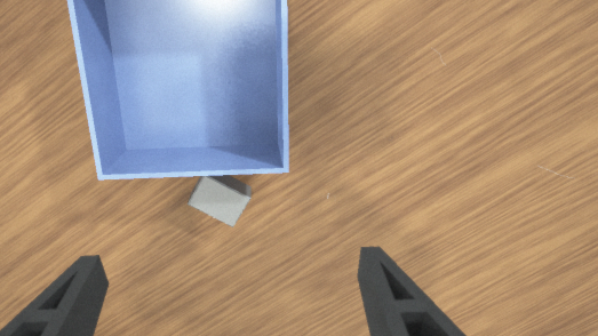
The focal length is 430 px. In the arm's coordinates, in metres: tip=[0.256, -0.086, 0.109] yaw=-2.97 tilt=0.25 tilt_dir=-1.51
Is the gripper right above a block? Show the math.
Block: at (221, 197)
Spot straight below the gripper: (240, 133)
Error right in the image ≈ -0.011 m
Error up in the image ≈ -0.031 m
Image right, in the arm's axes = (cos(yaw), sin(yaw)) = (cos(-2.97), sin(-2.97)) = (-0.985, -0.171)
Image up, in the arm's axes = (-sin(yaw), cos(yaw)) = (0.171, -0.985)
Move = error right × image right + error up × image up = -0.011 × (-0.985, -0.171) + (-0.031) × (0.171, -0.985) = (0.006, 0.032) m
Target = tip + move = (0.256, -0.086) + (0.006, 0.032) = (0.262, -0.054) m
Distance to move = √(0.006² + 0.032²) = 0.033 m
Lined up (within 0.02 m)? 0.033 ≥ 0.02, so no
